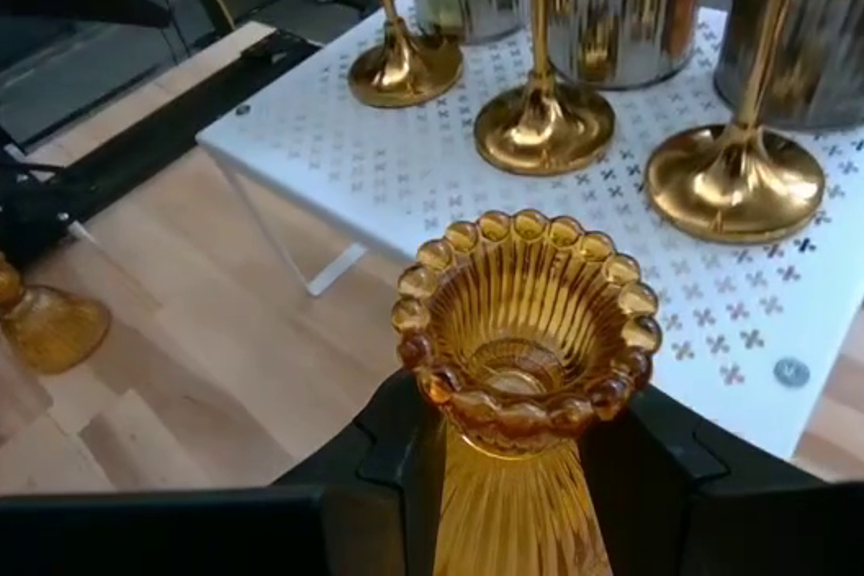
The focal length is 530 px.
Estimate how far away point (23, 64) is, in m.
2.773
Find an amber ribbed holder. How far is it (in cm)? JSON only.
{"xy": [524, 321], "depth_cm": 10.4}
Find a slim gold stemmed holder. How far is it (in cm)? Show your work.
Location: (403, 71)
Edge pixels: (378, 45), (459, 76)
Apparent span = sqrt((459 - 378)^2 + (76 - 45)^2) = 87 px
True span ≈ 4.7 cm
Depth = focal length * true span / apparent span = 530 * 4.7 / 87 = 28.6 cm
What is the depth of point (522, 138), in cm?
23.9
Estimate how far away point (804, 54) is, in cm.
20.5
